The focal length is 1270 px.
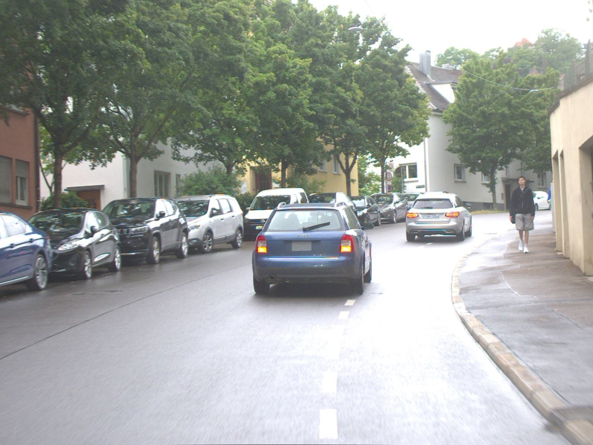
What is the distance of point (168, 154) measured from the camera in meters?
42.0

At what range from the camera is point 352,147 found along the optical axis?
67.1 m

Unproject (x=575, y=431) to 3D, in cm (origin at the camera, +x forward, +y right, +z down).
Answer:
(805, 176, 131)

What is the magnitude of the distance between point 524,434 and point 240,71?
3143 centimetres

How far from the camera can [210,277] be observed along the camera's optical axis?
24197mm

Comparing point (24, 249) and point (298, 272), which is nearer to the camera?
point (298, 272)

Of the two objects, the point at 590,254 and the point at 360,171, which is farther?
the point at 360,171

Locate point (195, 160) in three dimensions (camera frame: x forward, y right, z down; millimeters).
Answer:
(47199, -3770, -2315)

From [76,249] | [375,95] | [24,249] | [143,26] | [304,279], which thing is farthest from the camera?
[375,95]

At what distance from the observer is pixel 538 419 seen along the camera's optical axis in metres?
8.85

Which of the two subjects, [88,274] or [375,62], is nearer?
[88,274]

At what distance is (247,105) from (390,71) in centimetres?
1691

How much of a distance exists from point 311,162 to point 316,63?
8991 millimetres

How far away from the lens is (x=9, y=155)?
37491mm

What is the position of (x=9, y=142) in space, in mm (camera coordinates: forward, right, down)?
(37527, -8506, -2338)

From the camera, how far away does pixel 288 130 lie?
5101 centimetres

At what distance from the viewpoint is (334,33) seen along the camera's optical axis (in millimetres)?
53974

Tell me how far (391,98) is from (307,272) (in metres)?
43.5

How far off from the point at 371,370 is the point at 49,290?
40.8ft

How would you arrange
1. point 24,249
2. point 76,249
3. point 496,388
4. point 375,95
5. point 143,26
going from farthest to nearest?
point 375,95 > point 143,26 > point 76,249 > point 24,249 > point 496,388

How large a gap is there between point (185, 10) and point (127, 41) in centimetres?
365

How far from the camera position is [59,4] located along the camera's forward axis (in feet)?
80.1

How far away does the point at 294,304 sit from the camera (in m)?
18.5
